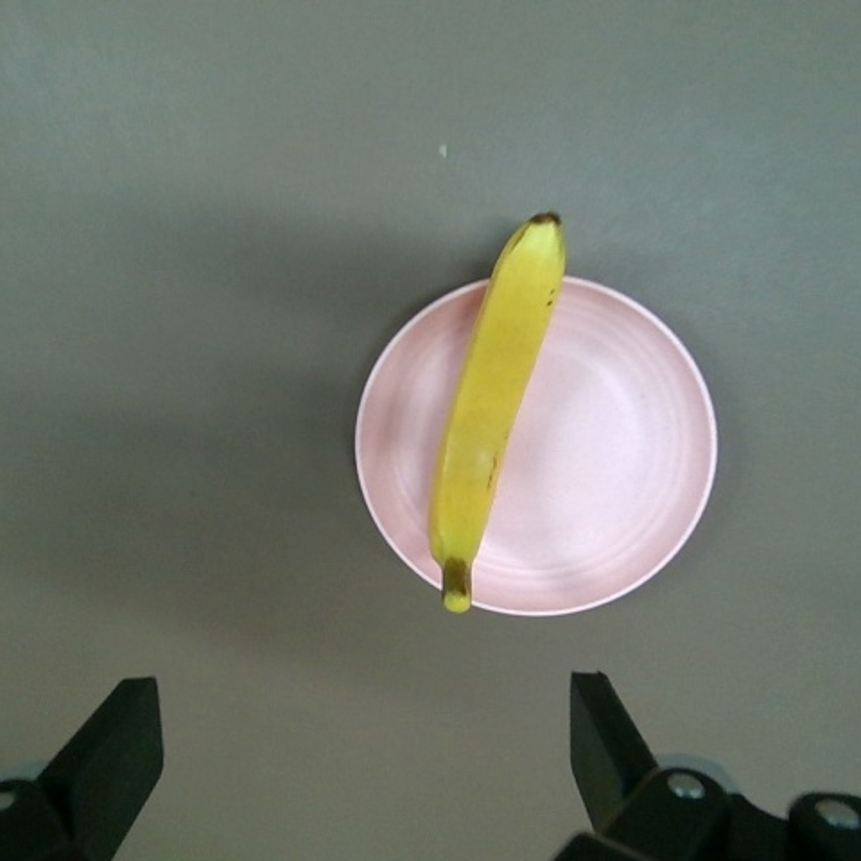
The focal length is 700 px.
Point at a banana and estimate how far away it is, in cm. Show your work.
Location: (528, 273)
Edges: (442, 571), (543, 213)
Size in pixels = sqrt((543 - 442)^2 + (571 - 213)^2) = 372 px
Real size ≈ 18.6 cm
Depth = focal length * real size / size in pixels = 700 * 18.6 / 372 = 35.0 cm
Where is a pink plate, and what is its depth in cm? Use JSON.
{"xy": [612, 452], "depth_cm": 39.0}
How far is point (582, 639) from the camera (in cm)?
43.2
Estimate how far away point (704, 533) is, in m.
0.402
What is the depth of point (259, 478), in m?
0.441
